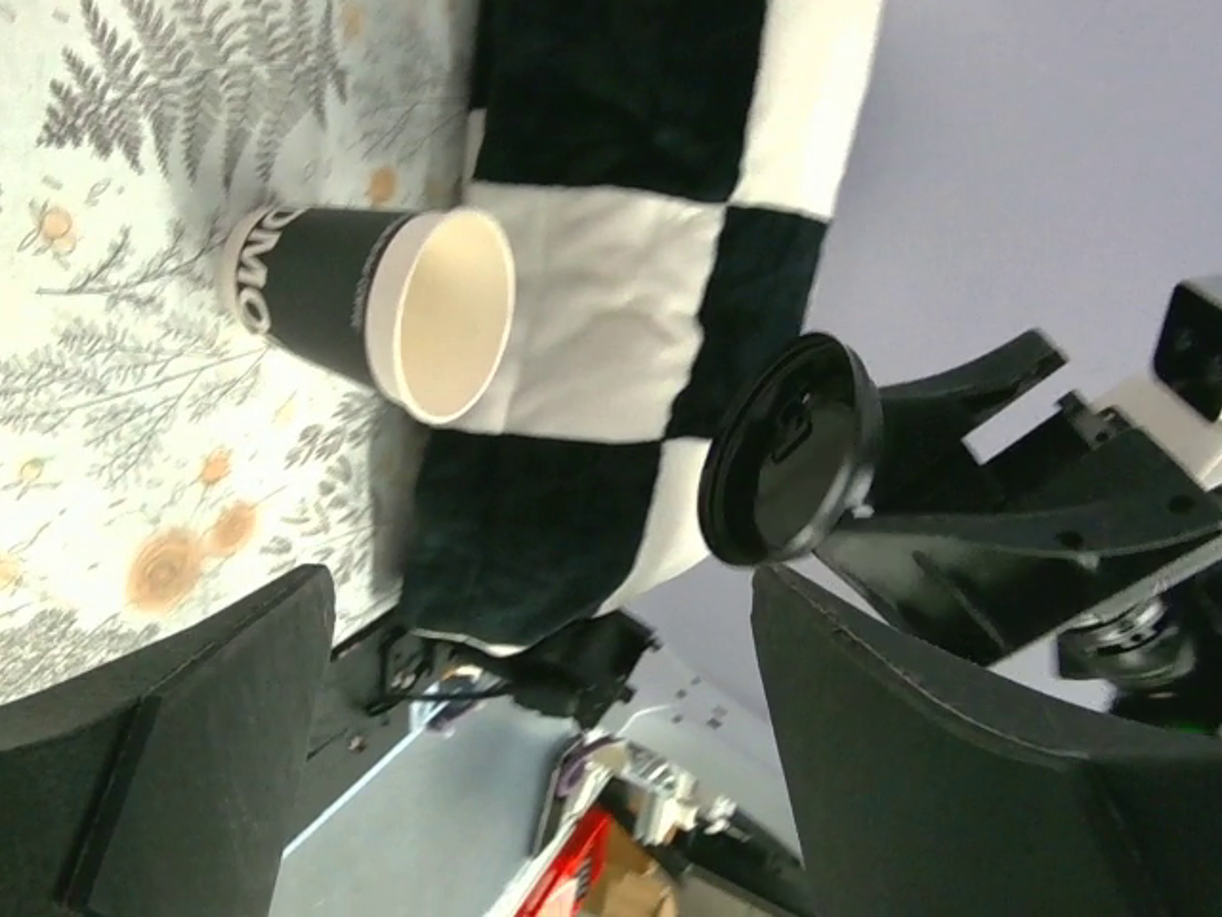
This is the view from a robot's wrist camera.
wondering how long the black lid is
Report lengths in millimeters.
About 80 millimetres.
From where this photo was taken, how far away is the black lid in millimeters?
About 289 millimetres.
